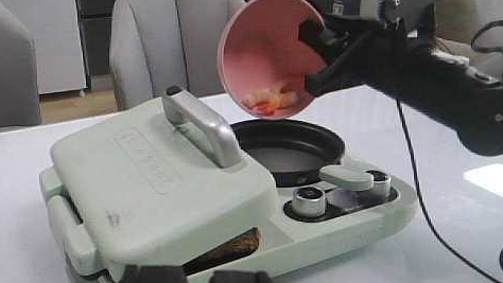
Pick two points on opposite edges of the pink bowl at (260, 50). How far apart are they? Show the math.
Actual span ≈ 10.8 cm
Edges: (217, 60), (315, 52)
Span in pixels = sqrt((315 - 217)^2 + (60 - 52)^2) = 98 px
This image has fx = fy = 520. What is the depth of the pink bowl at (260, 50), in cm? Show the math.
Distance = focal length * actual span / span in pixels = 520 * 10.8 / 98 = 57.3 cm
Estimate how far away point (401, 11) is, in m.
0.448
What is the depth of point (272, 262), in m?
0.484
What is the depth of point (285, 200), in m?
0.554
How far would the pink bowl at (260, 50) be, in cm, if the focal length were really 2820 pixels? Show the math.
Distance = focal length * actual span / span in pixels = 2820 * 10.8 / 98 = 310.8 cm
